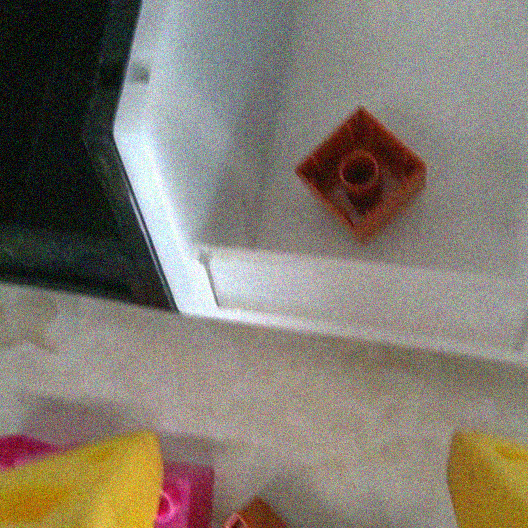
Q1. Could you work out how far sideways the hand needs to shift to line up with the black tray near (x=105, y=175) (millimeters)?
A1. Left 53 mm.

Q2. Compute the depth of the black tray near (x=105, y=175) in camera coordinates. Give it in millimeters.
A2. 121 mm.

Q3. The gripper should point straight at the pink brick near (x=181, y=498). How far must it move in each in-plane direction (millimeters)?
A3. Left 42 mm; down 62 mm.

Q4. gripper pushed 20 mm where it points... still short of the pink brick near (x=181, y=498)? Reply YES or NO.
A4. YES.

